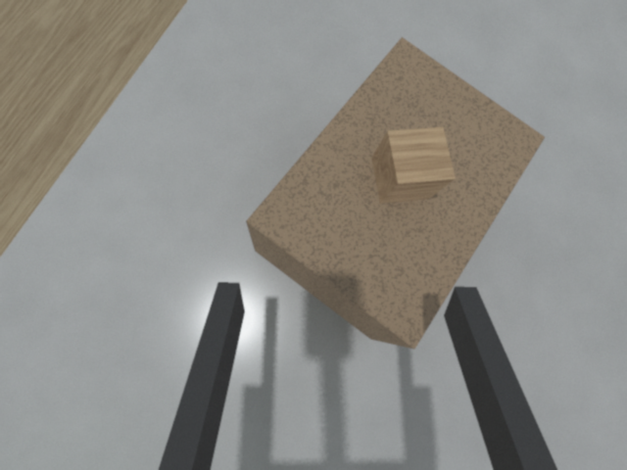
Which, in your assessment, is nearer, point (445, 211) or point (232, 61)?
point (445, 211)

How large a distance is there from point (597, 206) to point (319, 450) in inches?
11.79

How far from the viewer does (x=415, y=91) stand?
0.21 m

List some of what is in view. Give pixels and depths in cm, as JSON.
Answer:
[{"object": "block", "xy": [411, 164], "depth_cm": 16.3}, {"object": "box", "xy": [397, 238], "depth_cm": 18.4}]

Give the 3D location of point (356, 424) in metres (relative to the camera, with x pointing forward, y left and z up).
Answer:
(0.239, -0.029, -0.130)

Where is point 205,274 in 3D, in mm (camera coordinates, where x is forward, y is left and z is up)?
(251, 78, -29)

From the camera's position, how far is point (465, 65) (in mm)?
319

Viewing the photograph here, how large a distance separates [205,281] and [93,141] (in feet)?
0.45

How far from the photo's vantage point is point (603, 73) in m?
0.33

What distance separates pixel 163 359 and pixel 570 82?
42.0 centimetres

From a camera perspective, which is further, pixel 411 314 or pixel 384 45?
pixel 384 45

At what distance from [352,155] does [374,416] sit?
17.8cm

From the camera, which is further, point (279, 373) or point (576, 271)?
point (576, 271)

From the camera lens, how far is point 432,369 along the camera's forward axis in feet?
0.83

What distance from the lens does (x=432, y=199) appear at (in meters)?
0.19

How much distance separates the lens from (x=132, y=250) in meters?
0.25

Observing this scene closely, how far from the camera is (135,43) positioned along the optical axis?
1.01 m

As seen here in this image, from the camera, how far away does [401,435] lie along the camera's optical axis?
24.1 cm
